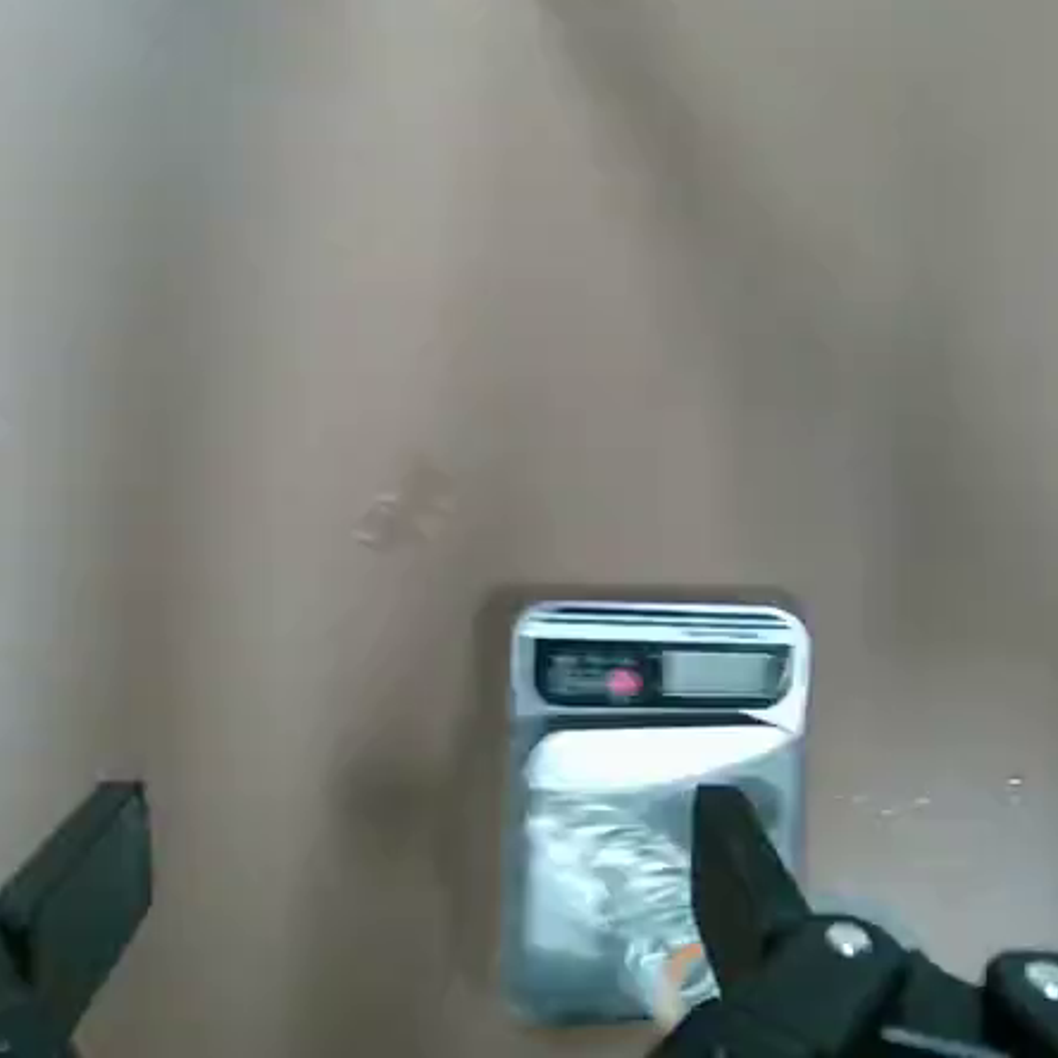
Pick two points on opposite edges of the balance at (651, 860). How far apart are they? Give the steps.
Actual span ≈ 20.5 cm
Edges: (646, 1015), (662, 596)
Span in pixels = √((662 - 646)² + (1015 - 596)²) = 419 px
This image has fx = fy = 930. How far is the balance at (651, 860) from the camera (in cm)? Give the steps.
Distance from the camera = focal length · actual span / span in pixels = 930 · 20.5 / 419 = 45.5 cm
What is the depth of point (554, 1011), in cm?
44.8
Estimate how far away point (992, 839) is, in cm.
50.3
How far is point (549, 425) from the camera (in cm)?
46.0
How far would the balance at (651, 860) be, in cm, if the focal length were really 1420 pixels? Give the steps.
Distance from the camera = focal length · actual span / span in pixels = 1420 · 20.5 / 419 = 69.5 cm
